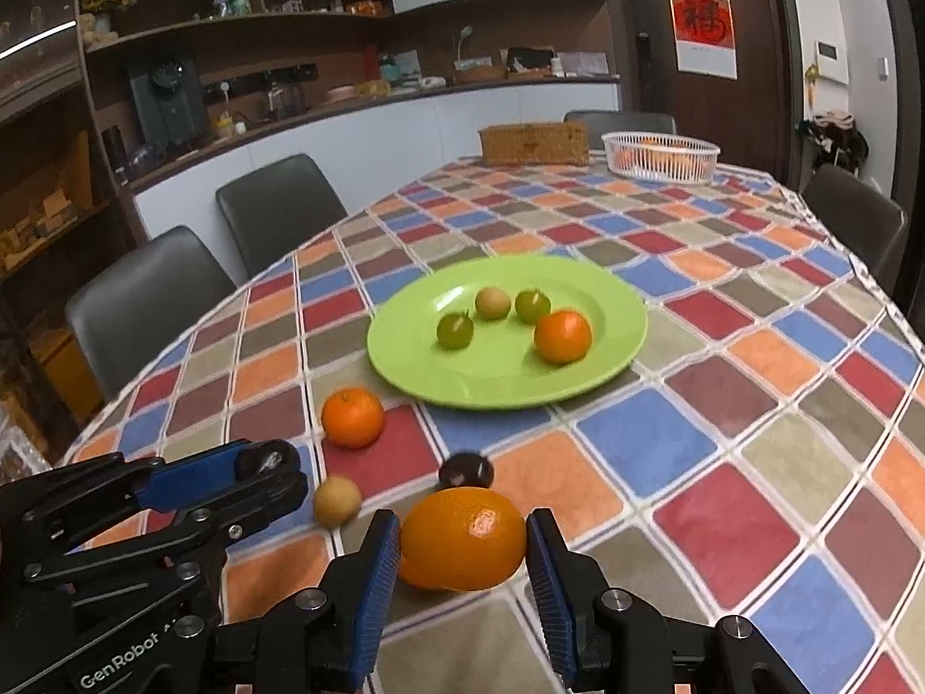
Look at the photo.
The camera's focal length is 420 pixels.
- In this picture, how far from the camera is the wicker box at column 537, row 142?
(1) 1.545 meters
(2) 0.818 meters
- (2)
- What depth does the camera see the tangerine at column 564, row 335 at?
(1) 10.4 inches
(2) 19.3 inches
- (1)
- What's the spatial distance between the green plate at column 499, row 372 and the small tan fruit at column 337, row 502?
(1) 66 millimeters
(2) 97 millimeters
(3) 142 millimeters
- (3)
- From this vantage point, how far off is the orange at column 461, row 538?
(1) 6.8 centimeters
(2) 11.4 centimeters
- (2)
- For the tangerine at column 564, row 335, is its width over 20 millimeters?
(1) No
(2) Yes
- (2)
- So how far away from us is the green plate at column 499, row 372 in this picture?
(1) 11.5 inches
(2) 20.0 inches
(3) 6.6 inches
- (1)
